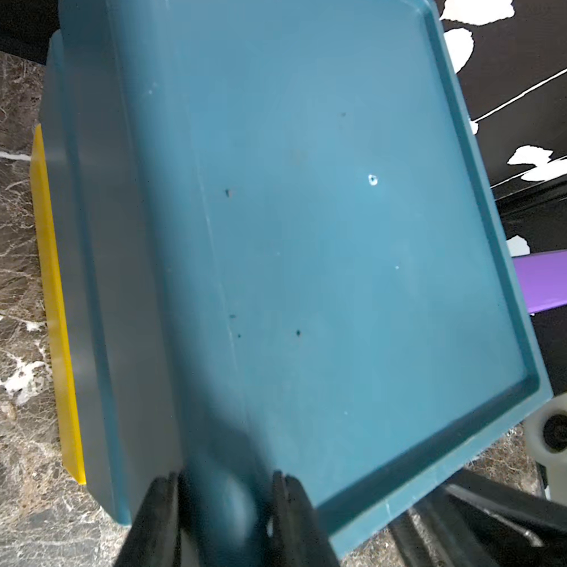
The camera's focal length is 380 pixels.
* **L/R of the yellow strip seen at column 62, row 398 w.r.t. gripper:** left
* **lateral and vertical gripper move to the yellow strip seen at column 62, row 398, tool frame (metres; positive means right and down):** -0.105, 0.077
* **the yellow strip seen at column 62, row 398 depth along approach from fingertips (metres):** 0.114
